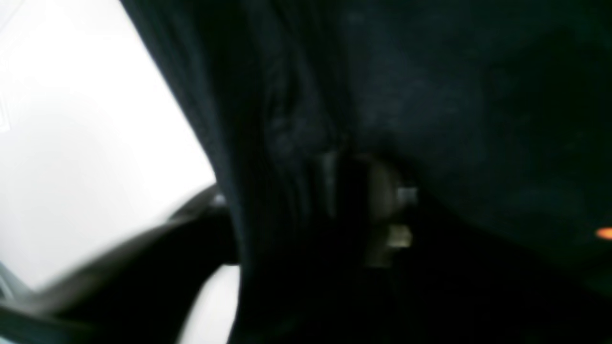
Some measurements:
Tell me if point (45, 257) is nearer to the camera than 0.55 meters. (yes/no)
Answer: yes
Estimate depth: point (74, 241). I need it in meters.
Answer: about 0.25 meters
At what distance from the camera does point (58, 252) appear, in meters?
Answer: about 0.28 meters
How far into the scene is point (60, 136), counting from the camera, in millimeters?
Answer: about 179 millimeters
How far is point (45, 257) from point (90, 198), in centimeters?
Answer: about 21 centimeters
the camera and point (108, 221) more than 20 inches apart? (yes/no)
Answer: no
